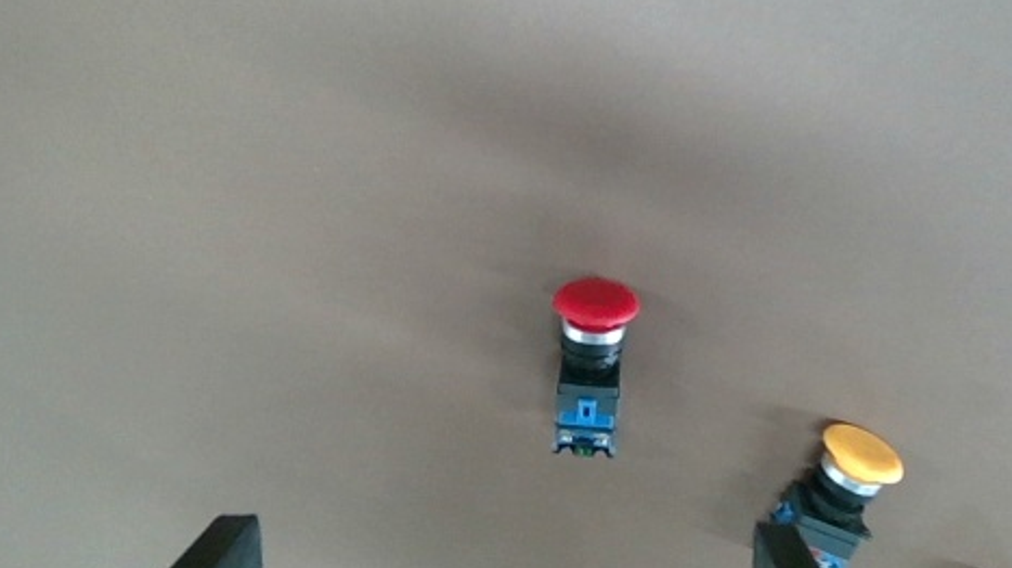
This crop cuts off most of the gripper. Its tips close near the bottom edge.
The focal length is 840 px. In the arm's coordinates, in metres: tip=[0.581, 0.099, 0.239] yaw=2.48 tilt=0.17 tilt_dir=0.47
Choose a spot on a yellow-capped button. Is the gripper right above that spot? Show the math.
Yellow-capped button: at (854, 469)
Spot straight below the gripper: (578, 229)
Gap right in the picture ≈ 0.129 m
Gap up in the picture ≈ -0.107 m
Picture right, in the arm's axes = (cos(yaw), sin(yaw)) = (cos(2.48), sin(2.48)) = (-0.789, 0.614)
Picture up, in the arm's axes = (-sin(yaw), cos(yaw)) = (-0.614, -0.789)
Move = gap right × picture right + gap up × picture up = 0.129 × (-0.789, 0.614) + (-0.107) × (-0.614, -0.789) = (-0.036, 0.164) m
New position = tip + move = (0.581, 0.099) + (-0.036, 0.164) = (0.545, 0.263) m
Distance to move = √((-0.036)² + 0.164²) = 0.168 m
Lined up (within 0.02 m)? 0.168 ≥ 0.02, so no
